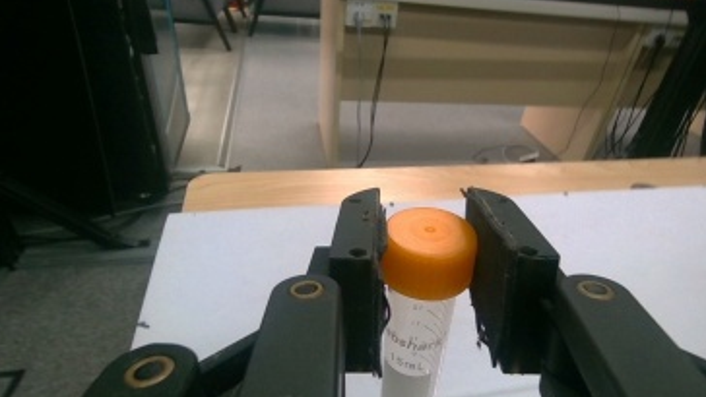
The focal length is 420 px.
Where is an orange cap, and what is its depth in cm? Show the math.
Position in the image: (427, 262)
Opposite edges: (388, 247), (474, 261)
Apparent size = sqrt((474 - 388)^2 + (261 - 247)^2) = 87 px
Real size: about 1.9 cm
Depth = focal length * real size / apparent size = 420 * 1.9 / 87 = 9.2 cm
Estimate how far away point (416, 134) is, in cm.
217.9
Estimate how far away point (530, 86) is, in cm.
164.7
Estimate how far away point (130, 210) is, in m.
1.342
